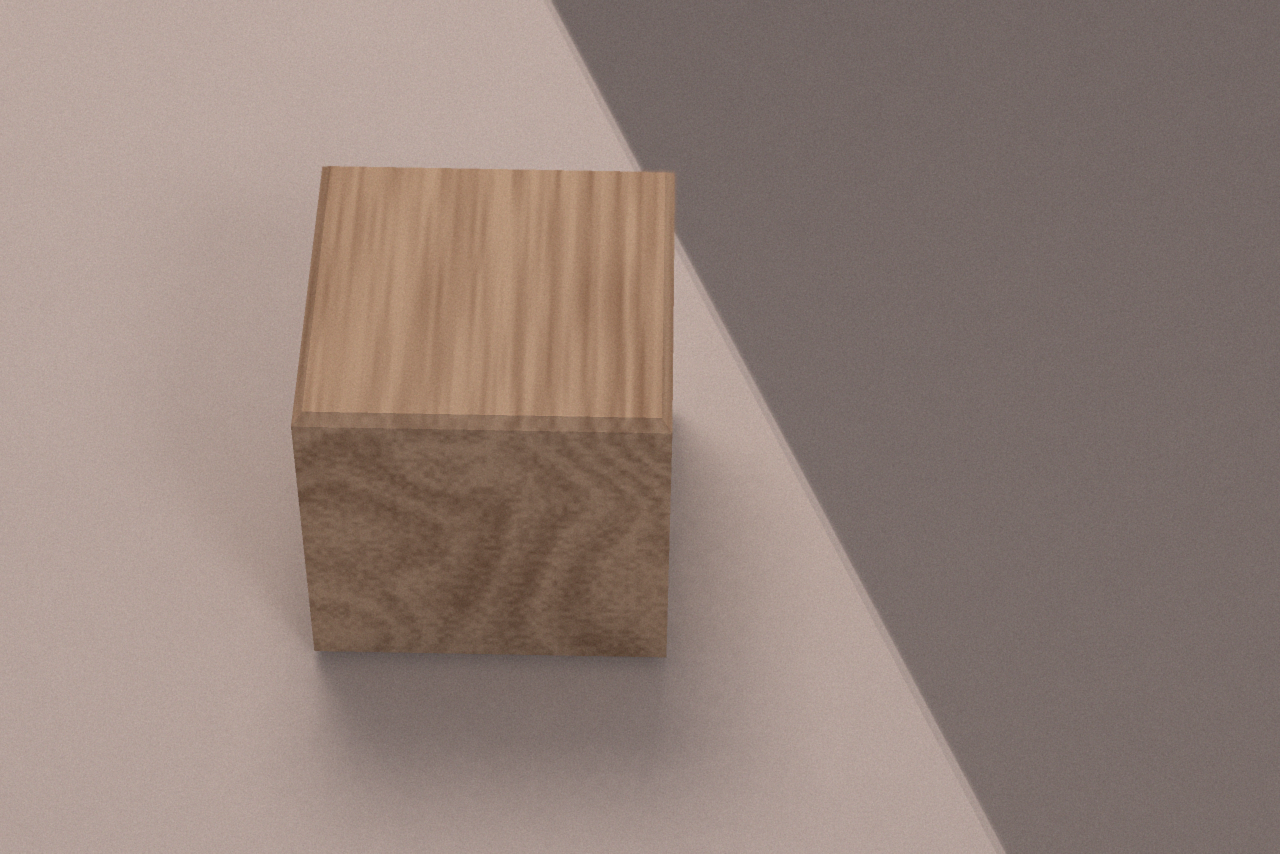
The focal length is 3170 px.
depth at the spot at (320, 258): 42.3 centimeters
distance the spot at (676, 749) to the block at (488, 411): 5.7 centimeters
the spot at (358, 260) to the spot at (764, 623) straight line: 7.7 centimeters
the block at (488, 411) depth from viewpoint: 40.5 centimeters
